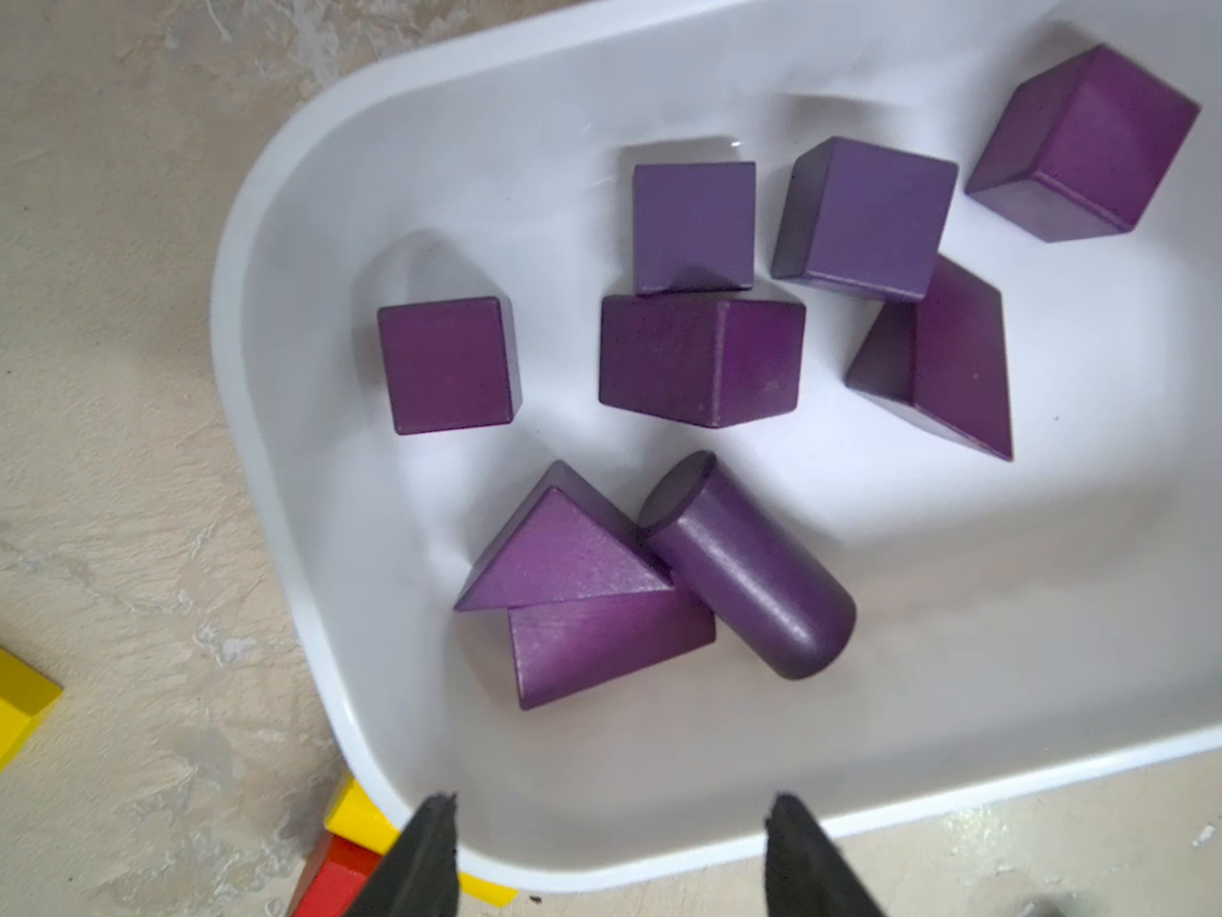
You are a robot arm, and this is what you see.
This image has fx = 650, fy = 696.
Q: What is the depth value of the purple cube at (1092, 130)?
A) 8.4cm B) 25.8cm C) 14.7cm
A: C
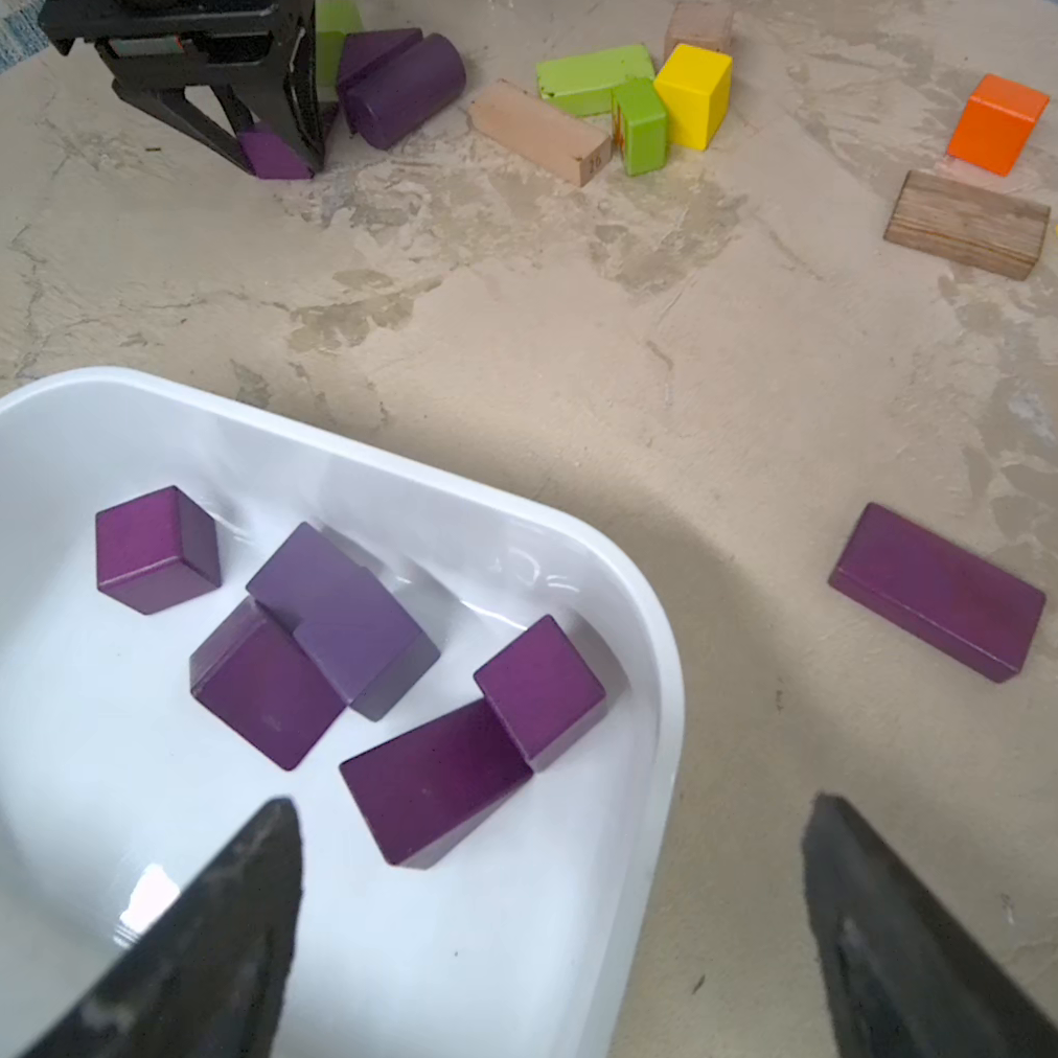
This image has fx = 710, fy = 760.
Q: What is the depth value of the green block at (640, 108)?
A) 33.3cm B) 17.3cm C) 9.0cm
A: A
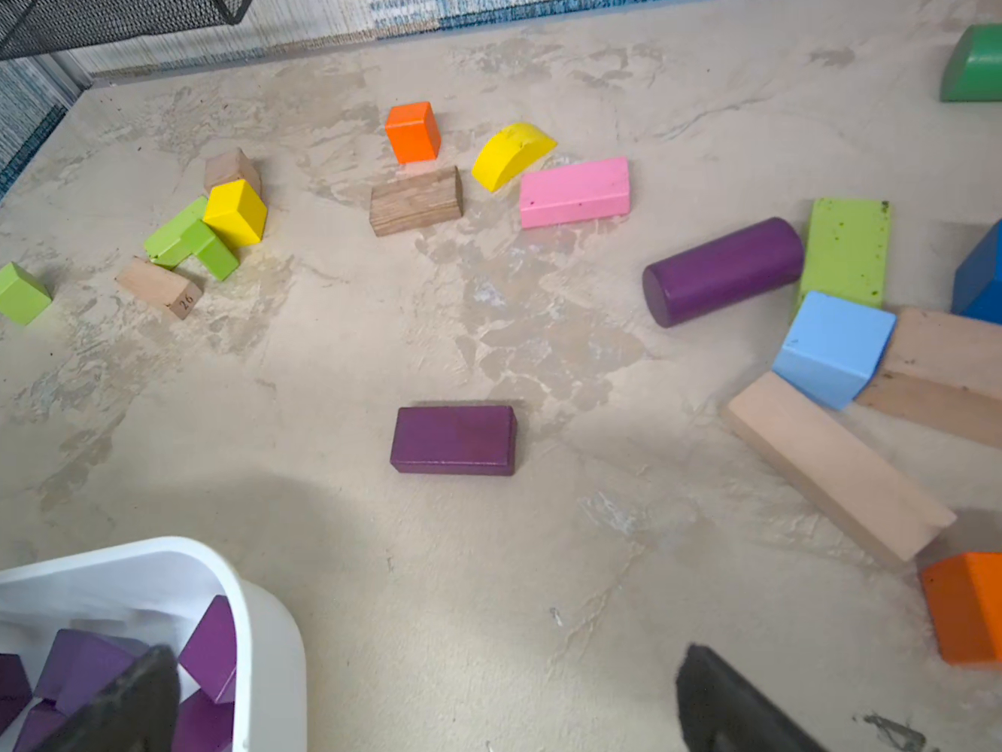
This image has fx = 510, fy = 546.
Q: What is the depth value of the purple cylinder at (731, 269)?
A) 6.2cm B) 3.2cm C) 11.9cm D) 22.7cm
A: D
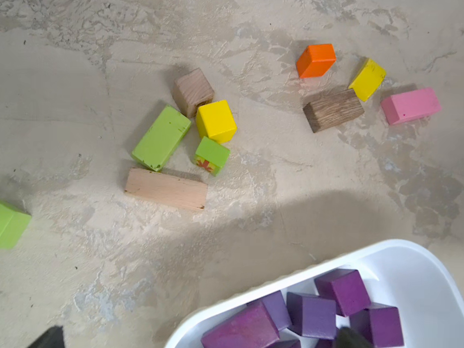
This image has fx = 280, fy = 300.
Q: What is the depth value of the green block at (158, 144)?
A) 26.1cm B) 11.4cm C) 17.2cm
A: A
